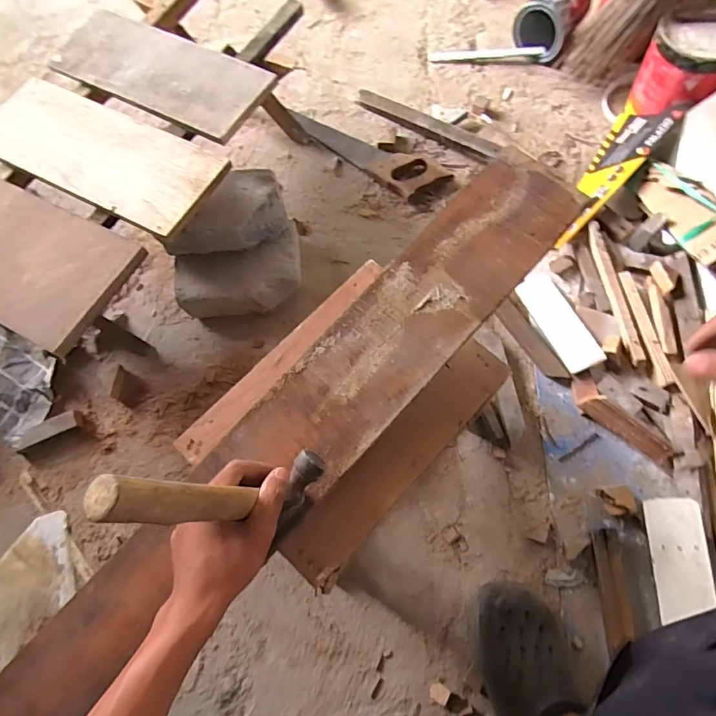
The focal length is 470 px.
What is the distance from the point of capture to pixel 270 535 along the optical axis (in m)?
0.391

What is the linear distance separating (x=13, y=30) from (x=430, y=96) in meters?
1.028

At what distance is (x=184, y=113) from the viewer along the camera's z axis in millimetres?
755

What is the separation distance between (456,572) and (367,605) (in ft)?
0.445

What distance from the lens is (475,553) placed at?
65.6cm

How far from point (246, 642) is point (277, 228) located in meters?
0.626

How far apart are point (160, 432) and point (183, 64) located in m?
0.584

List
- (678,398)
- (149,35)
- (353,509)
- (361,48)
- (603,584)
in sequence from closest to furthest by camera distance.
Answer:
(353,509) → (603,584) → (678,398) → (149,35) → (361,48)

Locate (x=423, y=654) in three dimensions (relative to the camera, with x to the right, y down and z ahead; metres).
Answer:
(0.091, 0.407, 0.616)

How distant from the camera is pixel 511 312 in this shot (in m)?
0.786

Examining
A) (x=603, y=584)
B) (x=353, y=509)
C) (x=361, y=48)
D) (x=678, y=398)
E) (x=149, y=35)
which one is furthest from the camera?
(x=361, y=48)

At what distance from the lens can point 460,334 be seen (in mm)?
498

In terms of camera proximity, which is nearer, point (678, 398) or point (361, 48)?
point (678, 398)

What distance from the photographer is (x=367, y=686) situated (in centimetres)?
60.6

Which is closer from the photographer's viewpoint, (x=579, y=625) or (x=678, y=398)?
(x=579, y=625)

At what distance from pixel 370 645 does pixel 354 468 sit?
1.011 ft

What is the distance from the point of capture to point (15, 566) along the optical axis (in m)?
0.696

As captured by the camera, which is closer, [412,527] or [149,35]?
[412,527]

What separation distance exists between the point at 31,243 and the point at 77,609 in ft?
1.563

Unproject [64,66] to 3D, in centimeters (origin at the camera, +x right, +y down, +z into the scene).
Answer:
(-47.5, -47.2, 82.9)

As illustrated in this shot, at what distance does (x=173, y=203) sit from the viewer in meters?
0.682

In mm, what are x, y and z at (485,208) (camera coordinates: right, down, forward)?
(145, -168, 535)

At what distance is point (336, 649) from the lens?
0.626m
